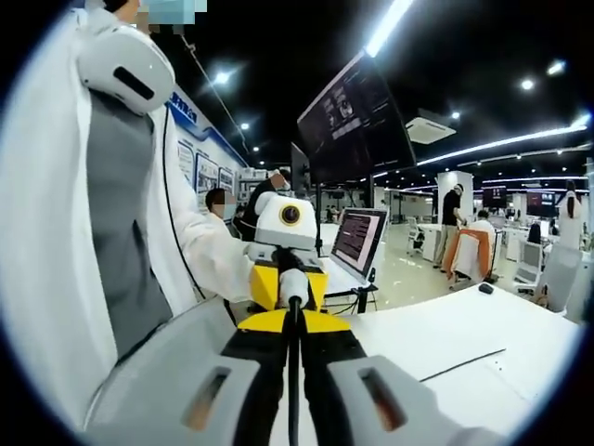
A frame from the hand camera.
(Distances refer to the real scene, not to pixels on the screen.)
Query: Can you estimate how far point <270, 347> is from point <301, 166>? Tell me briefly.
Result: About 158.9 centimeters, straight-line.
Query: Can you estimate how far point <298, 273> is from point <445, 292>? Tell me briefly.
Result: About 299.8 centimeters, straight-line.
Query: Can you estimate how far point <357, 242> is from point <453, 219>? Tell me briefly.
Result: About 321.4 centimeters, straight-line.
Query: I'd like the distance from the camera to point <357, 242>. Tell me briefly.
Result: I'd say 68.8 centimeters.
